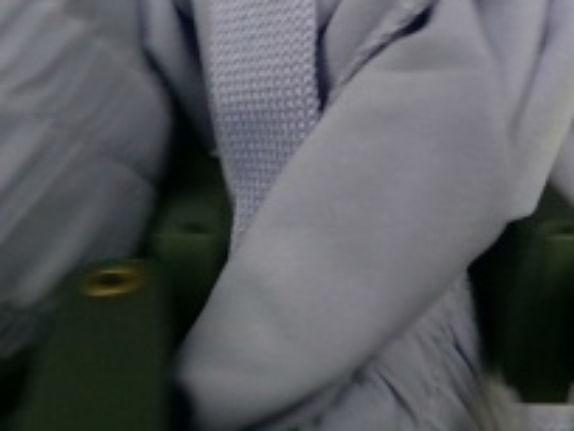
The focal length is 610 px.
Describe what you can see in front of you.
Pale grey-lavender fabric hangs in folds across most of the view, with a woven strap of a similar colour running down near the top. Behind and below it are dark green parts, and the one at the lower left has a brass-coloured ring in it. The picture is somewhat blurry.
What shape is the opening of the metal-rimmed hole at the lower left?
Round, looking oval from this angle
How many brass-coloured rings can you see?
There is one brass-coloured ring.
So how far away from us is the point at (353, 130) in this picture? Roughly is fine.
3 inches.
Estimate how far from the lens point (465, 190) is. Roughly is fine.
3 inches.
